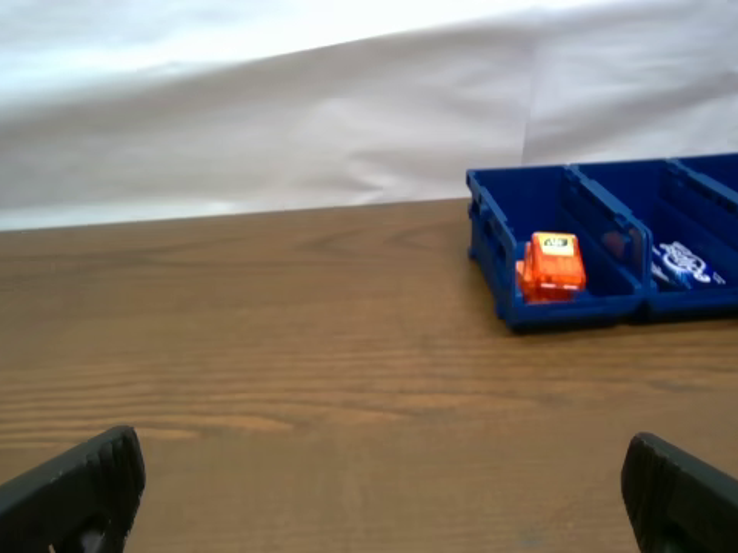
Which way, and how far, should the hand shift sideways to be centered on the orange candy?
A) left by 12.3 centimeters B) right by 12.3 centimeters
B
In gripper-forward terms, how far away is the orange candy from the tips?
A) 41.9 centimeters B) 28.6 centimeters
B
